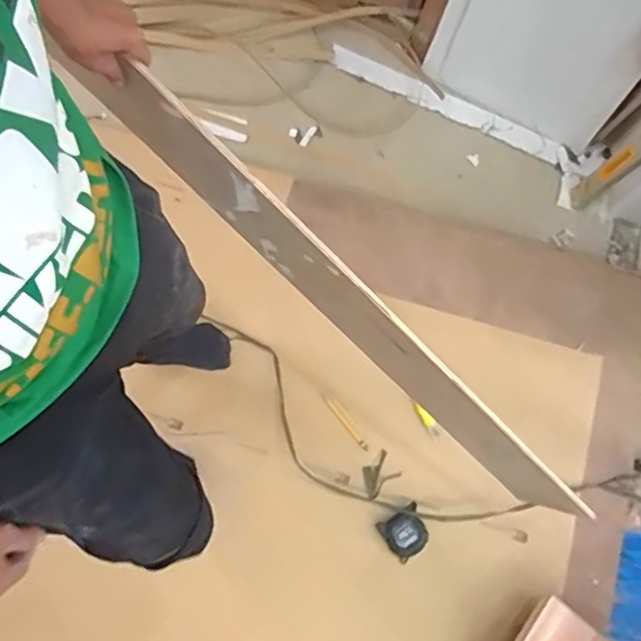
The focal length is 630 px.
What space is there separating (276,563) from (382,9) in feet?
4.48

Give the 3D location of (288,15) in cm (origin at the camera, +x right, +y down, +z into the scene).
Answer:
(-8.6, -81.7, 163.0)

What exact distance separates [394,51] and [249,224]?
105.3cm

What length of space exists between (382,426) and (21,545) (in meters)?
0.85

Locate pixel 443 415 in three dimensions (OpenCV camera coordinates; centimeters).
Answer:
(18.2, 14.1, 97.4)

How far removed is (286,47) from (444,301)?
79.1cm

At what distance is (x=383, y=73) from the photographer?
1645 millimetres

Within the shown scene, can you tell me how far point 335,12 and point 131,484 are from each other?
1.42 m

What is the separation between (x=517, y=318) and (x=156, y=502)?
98.3 cm

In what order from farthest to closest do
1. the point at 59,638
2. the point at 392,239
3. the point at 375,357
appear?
1. the point at 392,239
2. the point at 59,638
3. the point at 375,357

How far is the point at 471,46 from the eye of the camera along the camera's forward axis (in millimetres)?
1516

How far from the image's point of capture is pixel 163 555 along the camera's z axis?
75.0 cm

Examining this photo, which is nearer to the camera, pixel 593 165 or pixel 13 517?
pixel 13 517

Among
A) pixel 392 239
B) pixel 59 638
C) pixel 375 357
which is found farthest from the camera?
pixel 392 239

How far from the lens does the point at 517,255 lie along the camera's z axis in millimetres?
1510

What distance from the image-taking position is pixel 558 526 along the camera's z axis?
1.29 meters

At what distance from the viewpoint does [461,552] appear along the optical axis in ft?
4.26

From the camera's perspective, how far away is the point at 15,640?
1224 millimetres

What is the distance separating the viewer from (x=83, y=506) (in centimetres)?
61.3

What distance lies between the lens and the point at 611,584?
1.34 m

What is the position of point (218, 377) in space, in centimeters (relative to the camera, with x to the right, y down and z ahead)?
(-22.6, 12.4, 137.2)

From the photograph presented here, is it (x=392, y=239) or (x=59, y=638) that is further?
(x=392, y=239)
